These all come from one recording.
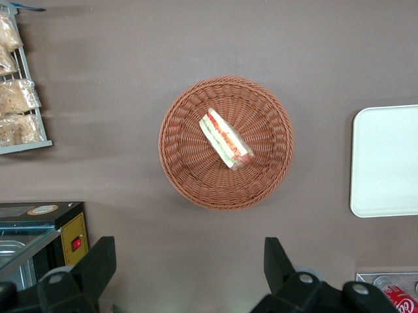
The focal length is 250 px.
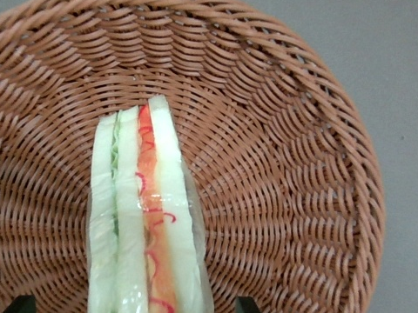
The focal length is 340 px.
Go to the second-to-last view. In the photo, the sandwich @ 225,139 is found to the right of the gripper.
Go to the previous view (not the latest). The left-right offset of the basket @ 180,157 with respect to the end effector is 2.3 inches to the left.
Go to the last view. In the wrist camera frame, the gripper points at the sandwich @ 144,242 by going up.
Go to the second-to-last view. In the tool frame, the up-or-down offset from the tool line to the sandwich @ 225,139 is 1.4 inches up.
